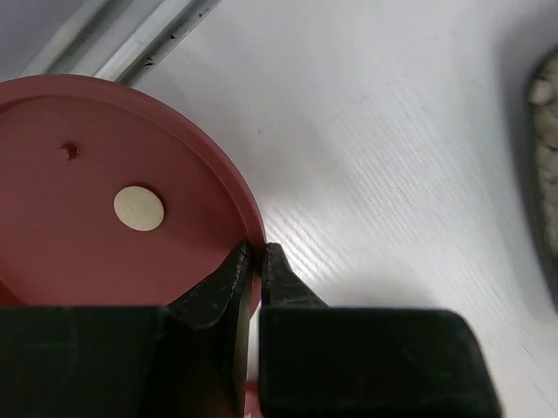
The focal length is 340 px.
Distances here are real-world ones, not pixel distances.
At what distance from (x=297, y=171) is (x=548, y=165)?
11.3 cm

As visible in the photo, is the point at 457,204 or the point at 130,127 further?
the point at 457,204

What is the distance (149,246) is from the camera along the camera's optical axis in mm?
150

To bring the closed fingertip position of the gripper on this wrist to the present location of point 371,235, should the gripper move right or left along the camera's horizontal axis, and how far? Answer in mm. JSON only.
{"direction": "right", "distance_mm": 59}

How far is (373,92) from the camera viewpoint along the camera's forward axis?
0.522 feet

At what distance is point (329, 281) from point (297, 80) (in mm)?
110

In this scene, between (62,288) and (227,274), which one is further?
(62,288)

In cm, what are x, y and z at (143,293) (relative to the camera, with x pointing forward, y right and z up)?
(16.2, -6.1, -3.9)

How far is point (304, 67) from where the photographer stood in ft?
0.51

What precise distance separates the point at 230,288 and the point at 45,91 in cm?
9.4

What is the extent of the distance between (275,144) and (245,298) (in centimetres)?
8.8

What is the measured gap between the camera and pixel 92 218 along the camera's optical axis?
144 millimetres

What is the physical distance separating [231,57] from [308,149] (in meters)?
0.06

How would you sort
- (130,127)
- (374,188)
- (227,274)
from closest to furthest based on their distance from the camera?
(227,274) → (130,127) → (374,188)

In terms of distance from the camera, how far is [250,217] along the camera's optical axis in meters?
0.13

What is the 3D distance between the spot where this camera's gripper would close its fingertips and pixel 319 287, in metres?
0.07

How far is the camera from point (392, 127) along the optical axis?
16.5 centimetres

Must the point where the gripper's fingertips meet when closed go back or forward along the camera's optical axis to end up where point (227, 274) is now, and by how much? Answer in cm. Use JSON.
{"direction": "back", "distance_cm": 4.5}

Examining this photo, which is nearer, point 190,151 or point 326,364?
point 326,364

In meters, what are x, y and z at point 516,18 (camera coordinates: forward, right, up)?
(0.147, 0.106, 0.084)

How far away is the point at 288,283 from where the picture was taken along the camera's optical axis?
0.10 m

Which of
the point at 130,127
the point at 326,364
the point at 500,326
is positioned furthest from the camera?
the point at 500,326

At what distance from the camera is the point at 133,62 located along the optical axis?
15.3cm

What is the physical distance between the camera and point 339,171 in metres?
0.17

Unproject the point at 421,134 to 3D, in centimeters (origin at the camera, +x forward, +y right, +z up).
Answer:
(16.6, 7.3, 3.8)

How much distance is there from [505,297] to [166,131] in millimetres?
209

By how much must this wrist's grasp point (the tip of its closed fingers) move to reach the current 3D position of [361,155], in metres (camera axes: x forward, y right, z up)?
(0.021, 0.050, 0.045)
